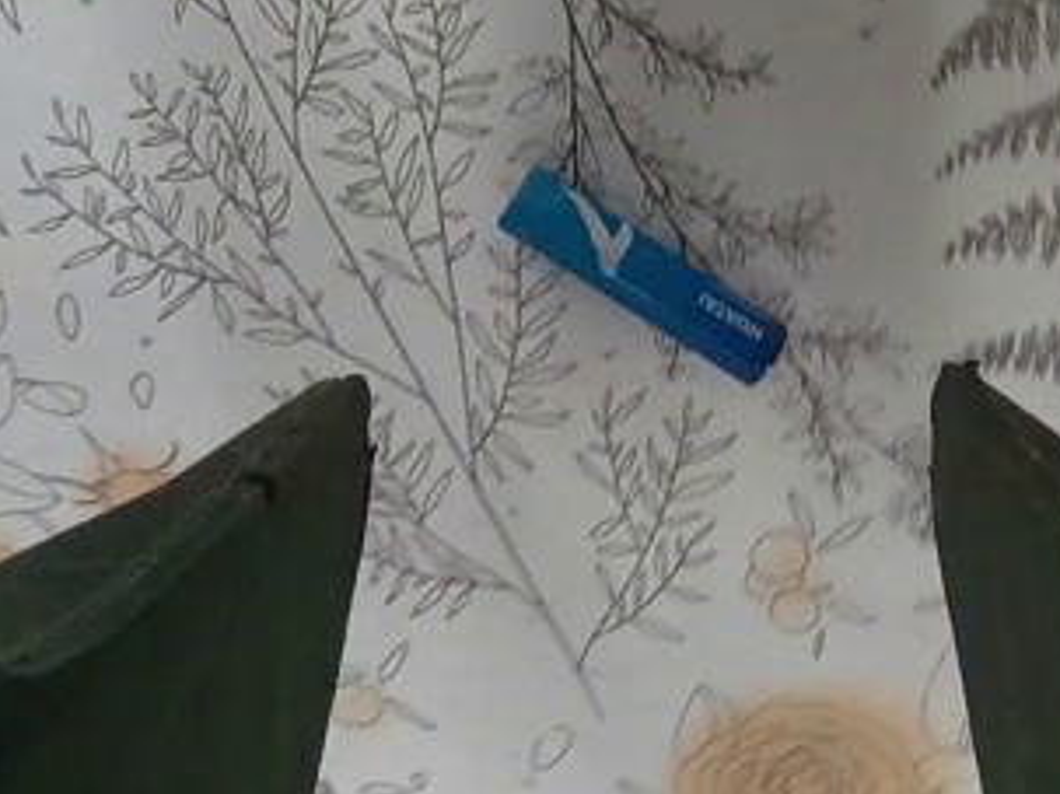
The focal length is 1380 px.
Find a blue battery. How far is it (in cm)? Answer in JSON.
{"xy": [697, 309], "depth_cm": 19.5}
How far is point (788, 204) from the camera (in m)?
0.192
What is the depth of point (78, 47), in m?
0.190
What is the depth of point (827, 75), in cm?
18.5
